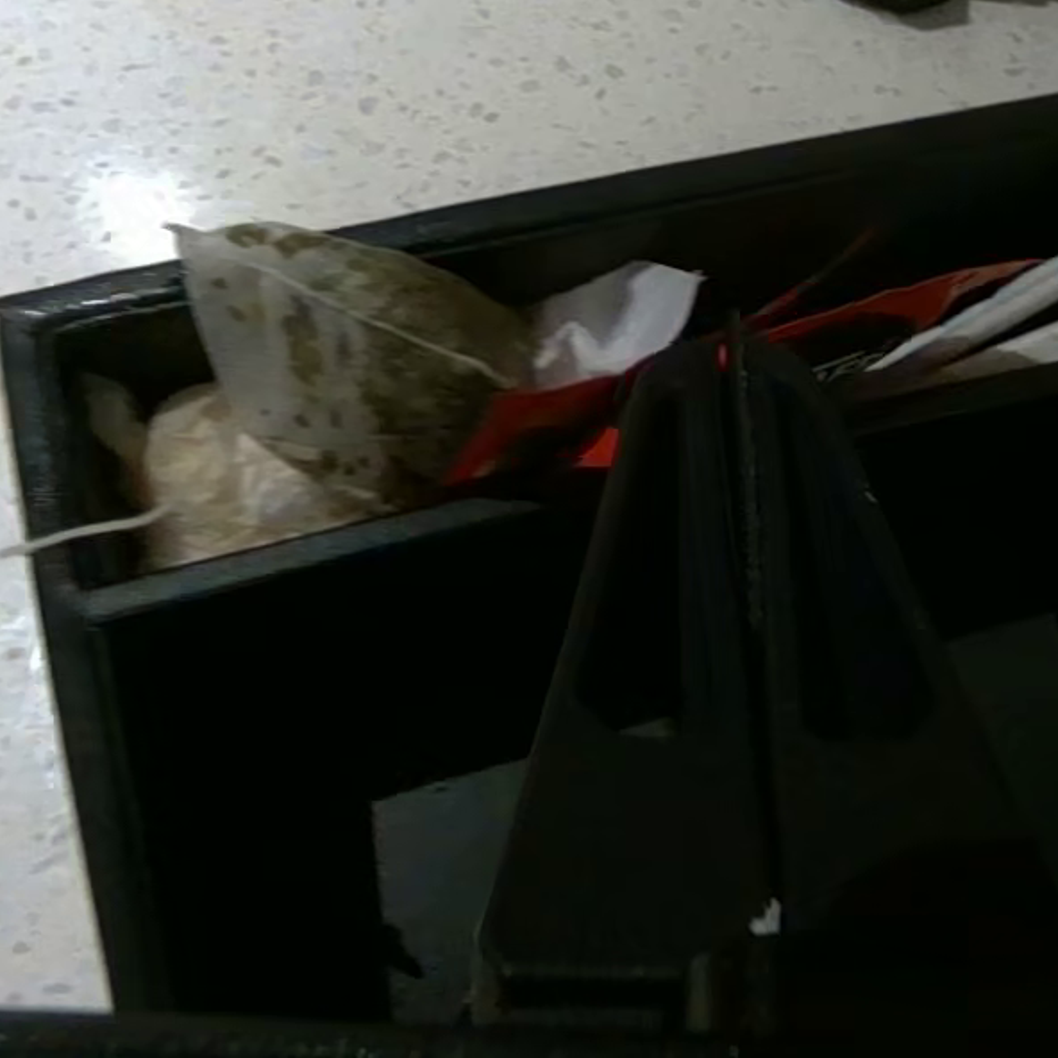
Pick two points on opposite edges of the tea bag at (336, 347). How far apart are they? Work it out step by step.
Real size ≈ 2.9 cm
Edges: (299, 470), (367, 246)
Size in the image = √((367 - 299)² + (470 - 246)²) = 234 px
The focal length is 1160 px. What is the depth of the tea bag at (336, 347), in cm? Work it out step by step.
Distance from the camera = focal length · real size / size in the image = 1160 · 2.9 / 234 = 14.4 cm
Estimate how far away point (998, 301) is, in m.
0.16
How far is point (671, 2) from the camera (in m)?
0.29
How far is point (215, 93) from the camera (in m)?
0.27
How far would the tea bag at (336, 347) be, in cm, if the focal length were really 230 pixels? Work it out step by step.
Distance from the camera = focal length · real size / size in the image = 230 · 2.9 / 234 = 2.9 cm
